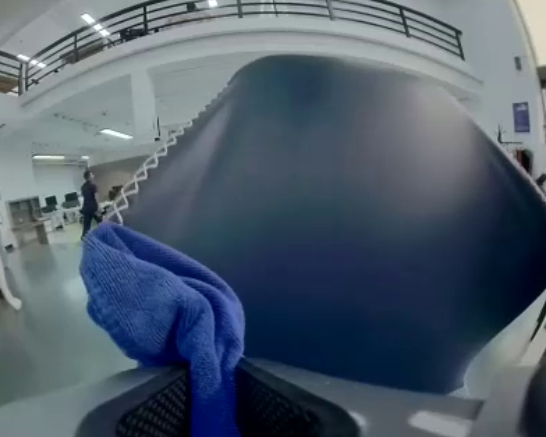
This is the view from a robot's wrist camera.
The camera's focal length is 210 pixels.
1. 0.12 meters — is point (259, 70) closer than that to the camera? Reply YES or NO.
NO
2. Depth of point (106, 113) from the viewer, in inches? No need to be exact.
140 inches
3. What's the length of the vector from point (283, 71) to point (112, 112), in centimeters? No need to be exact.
525 centimeters
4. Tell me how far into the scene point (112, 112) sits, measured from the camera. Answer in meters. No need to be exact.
3.58 meters
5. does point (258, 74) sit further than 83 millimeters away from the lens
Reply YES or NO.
YES
